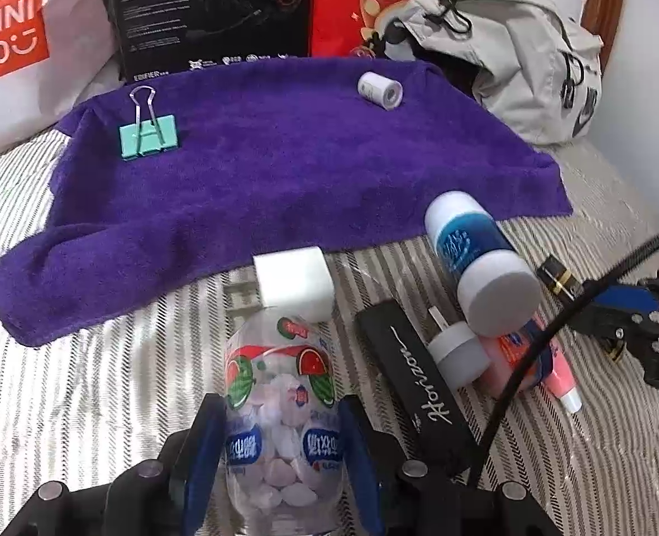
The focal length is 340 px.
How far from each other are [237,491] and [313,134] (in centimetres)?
23.4

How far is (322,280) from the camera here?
0.135 meters

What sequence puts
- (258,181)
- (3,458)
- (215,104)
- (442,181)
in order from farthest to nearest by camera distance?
(215,104) → (258,181) → (442,181) → (3,458)

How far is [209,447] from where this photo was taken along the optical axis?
8.0cm

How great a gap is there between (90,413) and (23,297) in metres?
0.059

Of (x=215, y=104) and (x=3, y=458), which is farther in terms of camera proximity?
(x=215, y=104)

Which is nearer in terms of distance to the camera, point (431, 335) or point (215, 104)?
point (431, 335)

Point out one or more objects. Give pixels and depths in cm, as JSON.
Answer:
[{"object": "purple terry towel", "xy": [287, 169], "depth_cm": 21.3}, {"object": "blue-and-white cylindrical bottle", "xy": [480, 258], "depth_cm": 13.0}, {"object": "small white roll", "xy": [379, 89], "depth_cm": 28.0}, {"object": "watermelon label", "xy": [281, 420], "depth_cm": 8.5}, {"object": "mint-green binder clip", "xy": [148, 135], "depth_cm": 21.1}, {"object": "striped bedspread", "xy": [8, 375], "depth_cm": 10.7}]

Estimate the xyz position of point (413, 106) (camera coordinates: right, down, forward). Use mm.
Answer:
(89, -165, 314)

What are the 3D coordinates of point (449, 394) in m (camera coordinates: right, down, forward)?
(0.049, 0.048, 0.123)

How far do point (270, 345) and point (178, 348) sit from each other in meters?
0.057

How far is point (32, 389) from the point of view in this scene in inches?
4.18

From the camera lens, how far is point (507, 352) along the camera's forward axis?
13.1 centimetres

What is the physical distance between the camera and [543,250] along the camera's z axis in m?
0.209

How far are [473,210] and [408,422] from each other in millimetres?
104

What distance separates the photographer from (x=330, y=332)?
0.485 ft

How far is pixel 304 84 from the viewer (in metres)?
0.294

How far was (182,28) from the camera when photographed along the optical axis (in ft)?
0.913
